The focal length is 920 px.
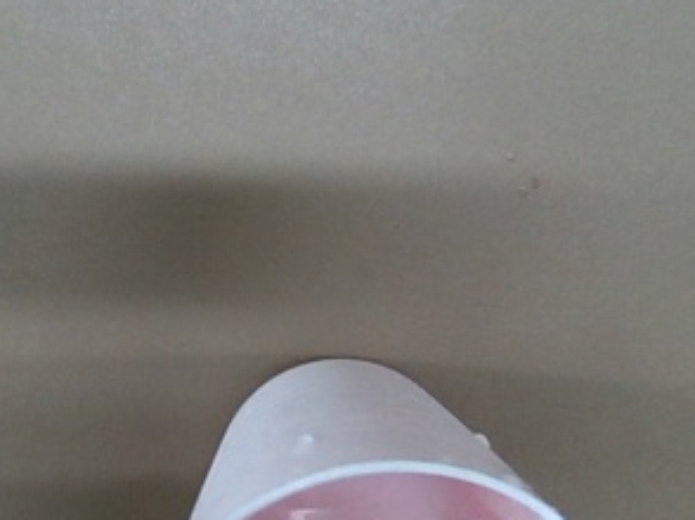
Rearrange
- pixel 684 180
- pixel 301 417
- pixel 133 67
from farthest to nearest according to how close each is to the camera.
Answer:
pixel 684 180 > pixel 133 67 > pixel 301 417

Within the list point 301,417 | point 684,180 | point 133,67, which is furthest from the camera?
point 684,180

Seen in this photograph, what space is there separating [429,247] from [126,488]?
0.09m

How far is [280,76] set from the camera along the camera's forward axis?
20.4 cm

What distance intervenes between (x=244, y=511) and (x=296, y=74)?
0.344 feet

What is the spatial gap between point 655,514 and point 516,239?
0.08 m

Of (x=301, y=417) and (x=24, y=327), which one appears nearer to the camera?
(x=301, y=417)

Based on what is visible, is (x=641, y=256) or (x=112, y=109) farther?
(x=641, y=256)

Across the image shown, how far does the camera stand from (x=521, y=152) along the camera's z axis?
21.5 centimetres

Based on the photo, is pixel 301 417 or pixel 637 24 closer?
pixel 301 417

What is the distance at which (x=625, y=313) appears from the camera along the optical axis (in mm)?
227

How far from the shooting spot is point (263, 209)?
21.0 cm

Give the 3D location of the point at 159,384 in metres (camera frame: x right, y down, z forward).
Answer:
(-0.045, 0.030, 0.215)

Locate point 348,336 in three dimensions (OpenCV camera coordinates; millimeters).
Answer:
(0, 18, 219)

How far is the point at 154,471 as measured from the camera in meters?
0.22

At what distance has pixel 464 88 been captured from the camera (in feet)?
0.69

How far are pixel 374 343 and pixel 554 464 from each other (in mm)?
56

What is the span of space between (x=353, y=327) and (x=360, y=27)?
69mm

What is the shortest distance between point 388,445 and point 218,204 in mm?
82

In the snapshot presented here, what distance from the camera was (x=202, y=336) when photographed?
0.21 meters

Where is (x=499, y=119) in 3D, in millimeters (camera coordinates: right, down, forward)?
(34, -32, 213)

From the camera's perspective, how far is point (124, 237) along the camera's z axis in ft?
0.68

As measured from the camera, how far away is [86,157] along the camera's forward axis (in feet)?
0.66
